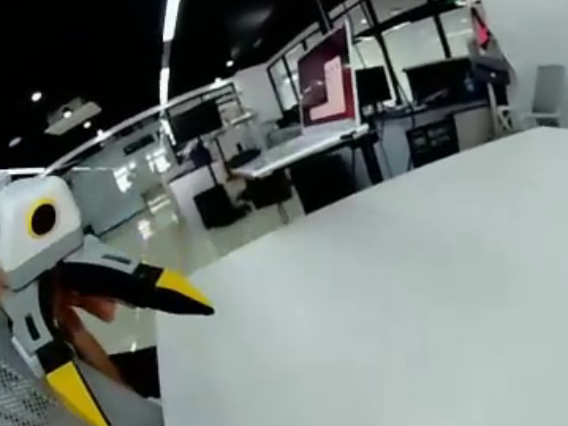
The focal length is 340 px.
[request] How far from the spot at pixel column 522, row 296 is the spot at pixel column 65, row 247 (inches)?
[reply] 15 inches.
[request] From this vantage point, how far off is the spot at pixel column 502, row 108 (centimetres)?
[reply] 197 centimetres.
